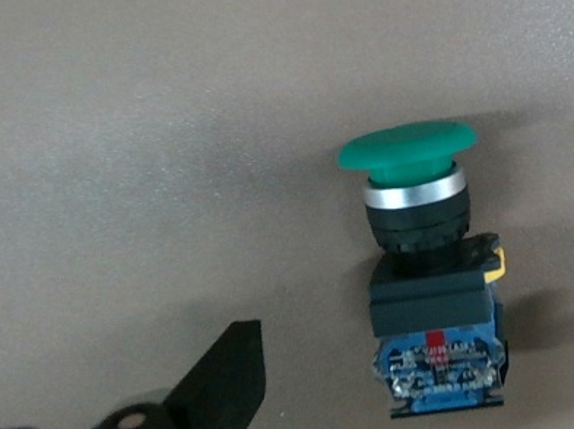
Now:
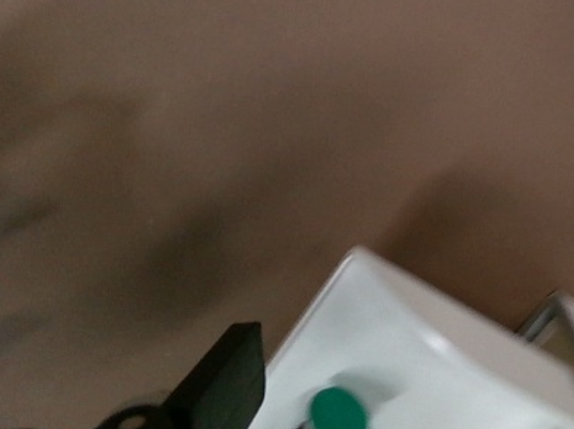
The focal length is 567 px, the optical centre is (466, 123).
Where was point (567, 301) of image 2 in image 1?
out of view
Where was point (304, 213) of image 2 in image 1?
out of view
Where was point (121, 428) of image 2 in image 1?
on the gripper
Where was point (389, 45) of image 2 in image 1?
out of view
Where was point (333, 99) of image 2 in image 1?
out of view
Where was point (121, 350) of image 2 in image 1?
out of view
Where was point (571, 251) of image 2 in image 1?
out of view
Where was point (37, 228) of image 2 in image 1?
out of view
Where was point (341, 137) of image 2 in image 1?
out of view
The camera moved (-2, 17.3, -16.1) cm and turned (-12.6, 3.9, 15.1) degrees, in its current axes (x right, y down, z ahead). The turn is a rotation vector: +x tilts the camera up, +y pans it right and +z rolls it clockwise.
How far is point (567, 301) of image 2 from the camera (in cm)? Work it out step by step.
Same point in image 1: out of view, so can't triangulate
Depth ≈ 42.9 cm
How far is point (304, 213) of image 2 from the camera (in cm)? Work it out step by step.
Same point in image 1: out of view, so can't triangulate
Depth ≈ 40.0 cm
